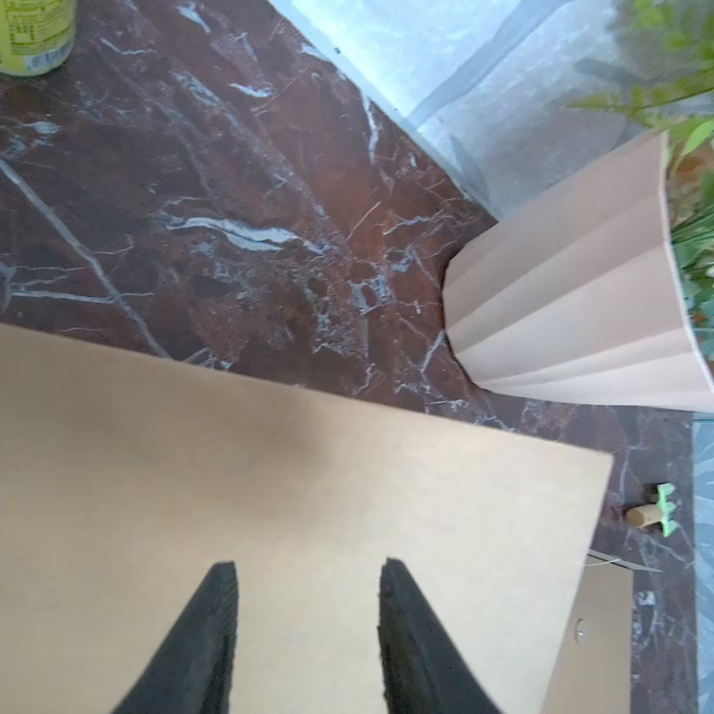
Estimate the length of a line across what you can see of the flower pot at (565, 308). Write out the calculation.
Physical size ≈ 17.4 cm
Opposite edges: (460, 363), (679, 279)
Size in the image = sqrt((679 - 460)^2 + (363 - 279)^2) = 235 px
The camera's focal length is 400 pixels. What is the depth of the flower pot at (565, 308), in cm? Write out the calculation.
Distance = focal length * physical size / size in the image = 400 * 17.4 / 235 = 29.6 cm
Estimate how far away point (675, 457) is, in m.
0.680
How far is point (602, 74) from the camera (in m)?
0.350
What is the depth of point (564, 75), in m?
0.359
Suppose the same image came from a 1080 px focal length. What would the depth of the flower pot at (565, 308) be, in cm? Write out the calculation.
Distance = focal length * physical size / size in the image = 1080 * 17.4 / 235 = 80.0 cm
